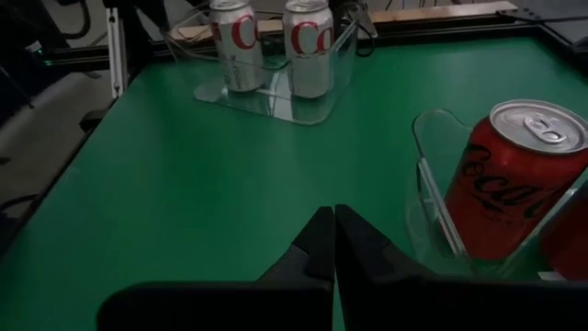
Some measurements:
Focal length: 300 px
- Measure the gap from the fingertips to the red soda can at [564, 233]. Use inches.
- Approximately 8.8 in
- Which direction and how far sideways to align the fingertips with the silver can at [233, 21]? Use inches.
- Left 3.6 in
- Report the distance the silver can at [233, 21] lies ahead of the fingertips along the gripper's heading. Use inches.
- Approximately 12.8 in
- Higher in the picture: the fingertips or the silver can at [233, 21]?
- The silver can at [233, 21]
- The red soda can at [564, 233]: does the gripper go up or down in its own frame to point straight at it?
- Down
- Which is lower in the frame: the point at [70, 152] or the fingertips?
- The fingertips
